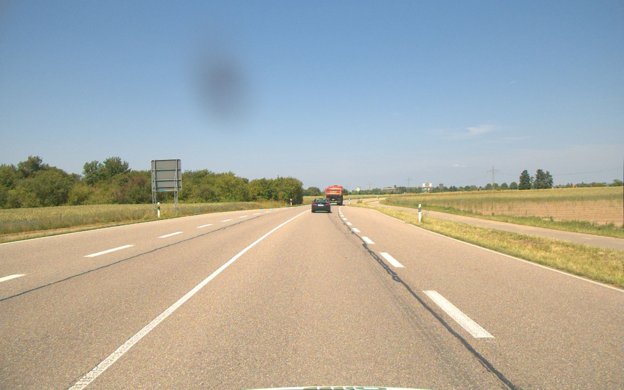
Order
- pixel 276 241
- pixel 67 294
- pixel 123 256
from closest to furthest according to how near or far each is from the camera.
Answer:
pixel 67 294
pixel 123 256
pixel 276 241

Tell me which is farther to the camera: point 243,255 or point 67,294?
point 243,255

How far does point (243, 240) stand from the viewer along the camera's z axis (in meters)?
18.2

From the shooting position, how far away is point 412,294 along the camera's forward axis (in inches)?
333

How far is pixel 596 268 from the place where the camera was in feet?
39.2

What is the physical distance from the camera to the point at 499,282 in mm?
9704

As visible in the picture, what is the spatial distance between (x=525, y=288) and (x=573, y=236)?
13.4 metres

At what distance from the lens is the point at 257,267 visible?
1128 centimetres

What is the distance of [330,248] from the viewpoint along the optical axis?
1557 cm

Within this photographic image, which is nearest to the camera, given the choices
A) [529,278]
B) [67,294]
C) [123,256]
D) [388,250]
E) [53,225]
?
[67,294]

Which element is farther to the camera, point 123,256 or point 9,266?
point 123,256

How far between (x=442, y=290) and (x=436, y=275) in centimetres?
180

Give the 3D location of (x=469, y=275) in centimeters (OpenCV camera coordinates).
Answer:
(304, 160, 1052)

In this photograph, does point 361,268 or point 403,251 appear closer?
point 361,268

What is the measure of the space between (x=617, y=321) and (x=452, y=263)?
19.1 feet

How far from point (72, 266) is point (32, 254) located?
2837mm

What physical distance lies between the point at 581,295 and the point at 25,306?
8.40 metres

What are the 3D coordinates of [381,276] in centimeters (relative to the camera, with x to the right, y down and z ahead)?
(126, 158, 1026)

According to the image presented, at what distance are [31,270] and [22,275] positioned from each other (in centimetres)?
68

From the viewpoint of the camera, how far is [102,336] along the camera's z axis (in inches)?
226

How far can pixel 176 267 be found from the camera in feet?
36.6

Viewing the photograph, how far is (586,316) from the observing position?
6.98 metres

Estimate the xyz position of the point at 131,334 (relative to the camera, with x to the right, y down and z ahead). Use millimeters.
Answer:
(-2050, 1506, 5800)
